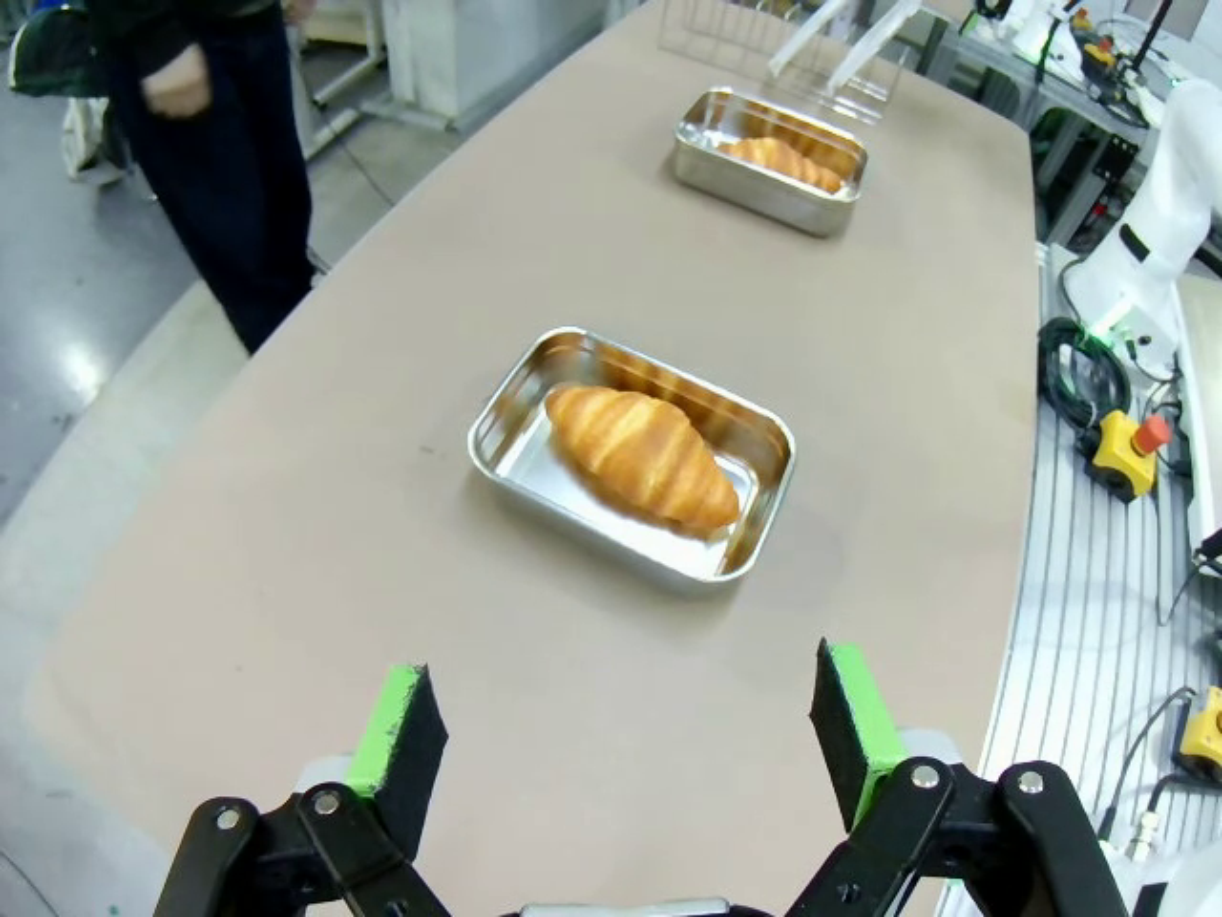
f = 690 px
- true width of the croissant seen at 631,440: 7 cm
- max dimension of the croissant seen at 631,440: 14 cm
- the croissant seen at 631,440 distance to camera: 44 cm
